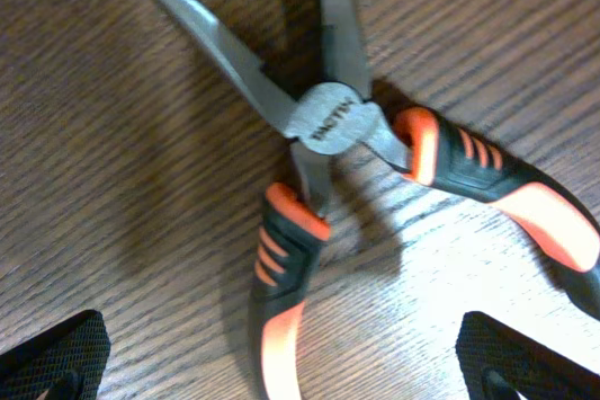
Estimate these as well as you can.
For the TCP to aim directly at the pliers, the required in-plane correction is 0.5 inches to the right and 2.1 inches up.
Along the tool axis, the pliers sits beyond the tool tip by 0.4 inches.
